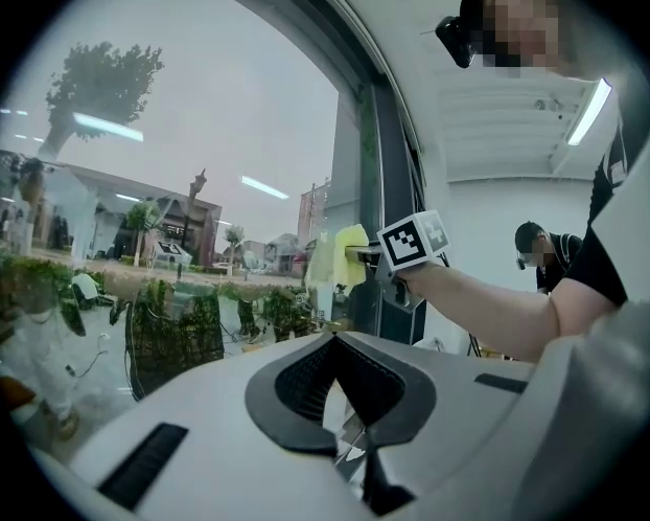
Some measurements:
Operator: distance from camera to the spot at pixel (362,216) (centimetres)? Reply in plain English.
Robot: The distance from the camera to the spot at pixel (362,216) is 61.2 centimetres.
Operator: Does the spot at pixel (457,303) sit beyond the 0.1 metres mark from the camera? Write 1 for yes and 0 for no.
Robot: 1
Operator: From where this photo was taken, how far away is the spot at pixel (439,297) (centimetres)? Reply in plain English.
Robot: Seen from the camera, the spot at pixel (439,297) lies at a depth of 19.5 centimetres.
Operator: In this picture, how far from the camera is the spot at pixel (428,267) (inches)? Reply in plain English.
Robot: The spot at pixel (428,267) is at a depth of 8.1 inches.
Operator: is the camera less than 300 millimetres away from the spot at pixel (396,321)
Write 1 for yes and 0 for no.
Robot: 0
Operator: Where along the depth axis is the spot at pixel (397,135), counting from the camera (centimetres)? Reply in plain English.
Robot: The spot at pixel (397,135) has a depth from the camera of 59.3 centimetres.
